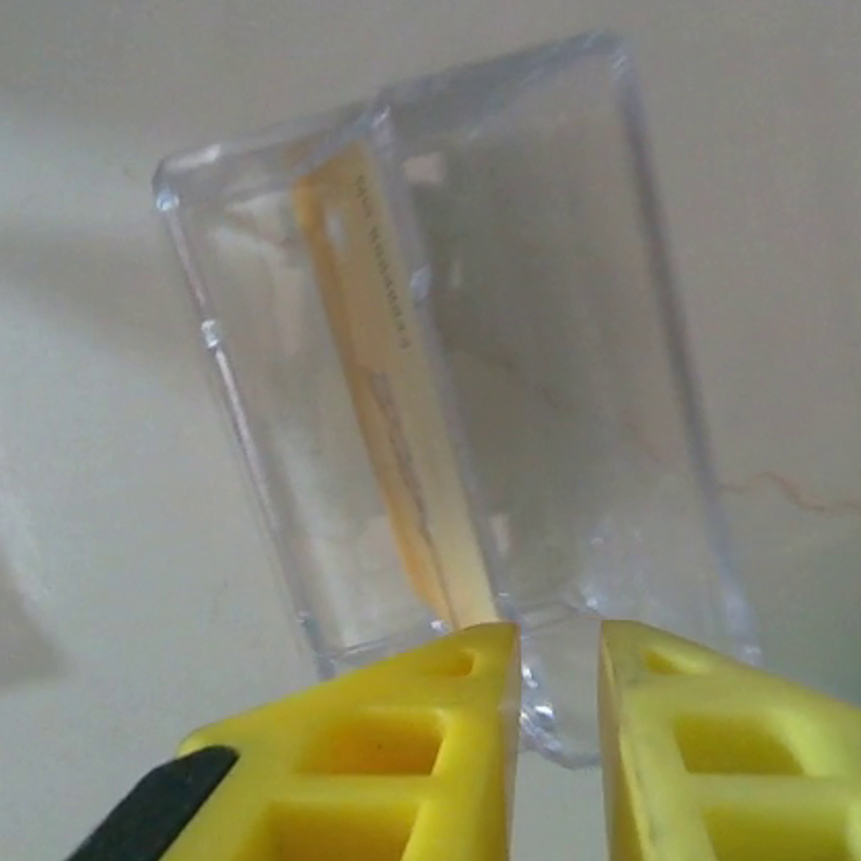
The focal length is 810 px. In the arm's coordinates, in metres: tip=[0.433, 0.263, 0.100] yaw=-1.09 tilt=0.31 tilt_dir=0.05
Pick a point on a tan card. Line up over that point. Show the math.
Tan card: pixel (371, 353)
Spot straight below the gripper: (513, 468)
Gap right in the picture ≈ -0.028 m
Gap up in the picture ≈ 0.024 m
Picture right, in the arm's axes = (cos(yaw), sin(yaw)) = (cos(-1.09), sin(-1.09)) = (0.462, -0.887)
Picture up, in the arm's axes = (-sin(yaw), cos(yaw)) = (0.887, 0.462)
Move = gap right × picture right + gap up × picture up = -0.028 × (0.462, -0.887) + 0.024 × (0.887, 0.462) = (0.008, 0.036) m
Target = tip + move = (0.433, 0.263) + (0.008, 0.036) = (0.441, 0.299) m
Length of the move = √(0.008² + 0.036²) = 0.037 m
Lined up before the move (within 0.02 m)? 0.037 ≥ 0.02, so no
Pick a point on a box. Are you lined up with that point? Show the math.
Box: pixel (577, 332)
Spot straight below the gripper: (513, 468)
Gap right in the picture ≈ 0.013 m
Gap up in the picture ≈ 0.028 m
Picture right, in the arm's axes = (cos(yaw), sin(yaw)) = (cos(-1.09), sin(-1.09)) = (0.462, -0.887)
Picture up, in the arm's axes = (-sin(yaw), cos(yaw)) = (0.887, 0.462)
Move = gap right × picture right + gap up × picture up = 0.013 × (0.462, -0.887) + 0.028 × (0.887, 0.462) = (0.031, 0.001) m
Target = tip + move = (0.433, 0.263) + (0.031, 0.001) = (0.464, 0.264) m
Length of the move = √(0.031² + 0.001²) = 0.031 m
Lined up (within 0.02 m)? 0.031 ≥ 0.02, so no
